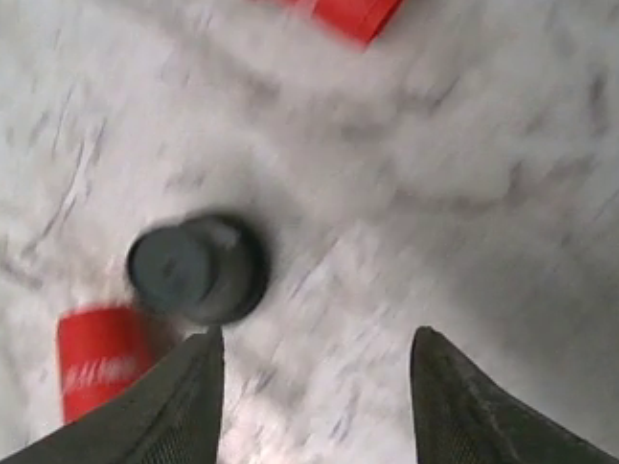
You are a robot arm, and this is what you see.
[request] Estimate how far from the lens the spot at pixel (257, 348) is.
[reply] about 23.7 cm
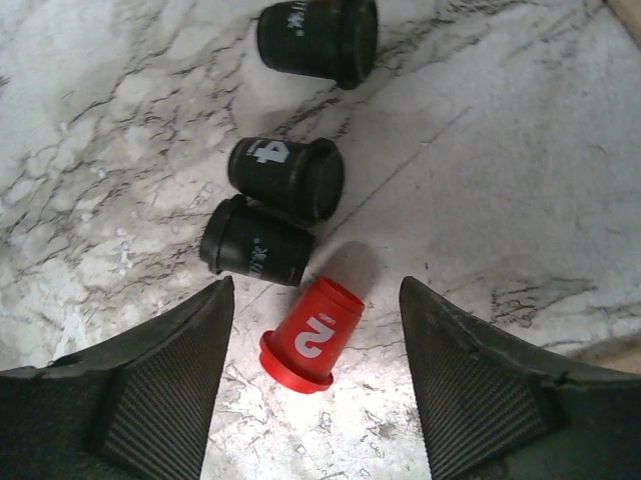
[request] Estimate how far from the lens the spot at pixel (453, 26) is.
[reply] about 15.6 cm
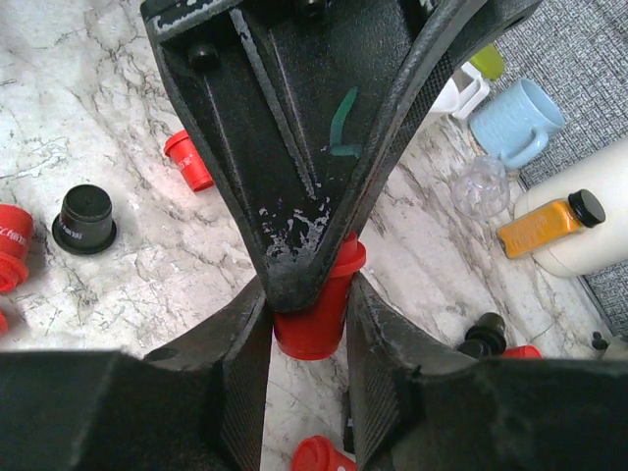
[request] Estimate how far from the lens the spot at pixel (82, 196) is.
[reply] about 22.5 cm
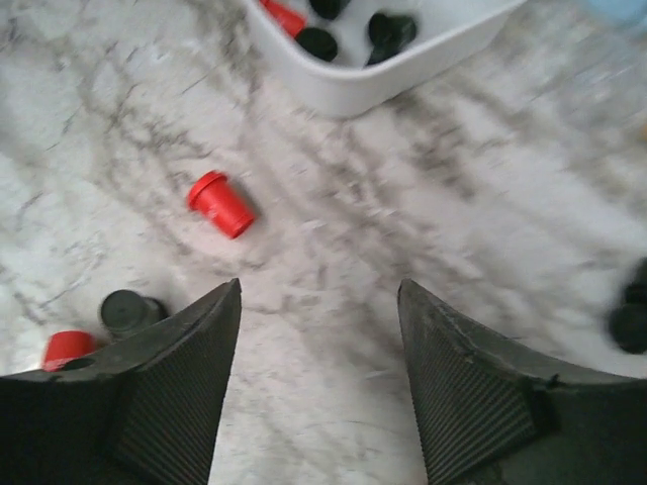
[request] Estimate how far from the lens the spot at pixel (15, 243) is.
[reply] about 27.4 cm
